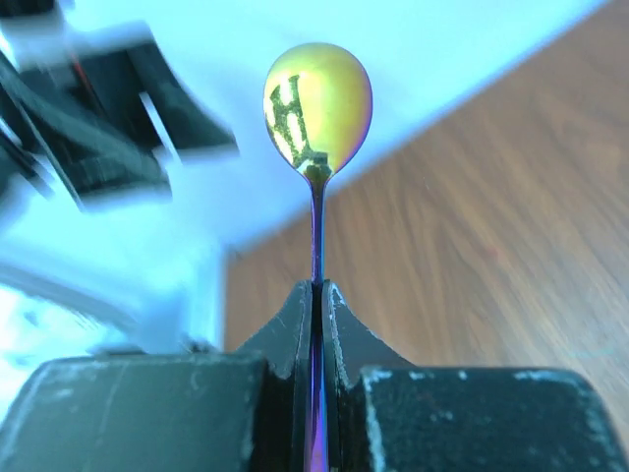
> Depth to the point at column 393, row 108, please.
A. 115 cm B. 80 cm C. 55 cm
C
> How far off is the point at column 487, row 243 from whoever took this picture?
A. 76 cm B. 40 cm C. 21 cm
B
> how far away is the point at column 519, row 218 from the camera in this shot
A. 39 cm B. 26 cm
A
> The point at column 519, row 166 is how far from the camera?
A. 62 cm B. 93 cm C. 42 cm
C
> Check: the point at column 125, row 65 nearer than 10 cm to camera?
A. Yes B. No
B
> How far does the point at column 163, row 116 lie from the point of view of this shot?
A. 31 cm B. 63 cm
A
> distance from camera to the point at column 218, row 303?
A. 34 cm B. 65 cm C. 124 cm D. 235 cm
B
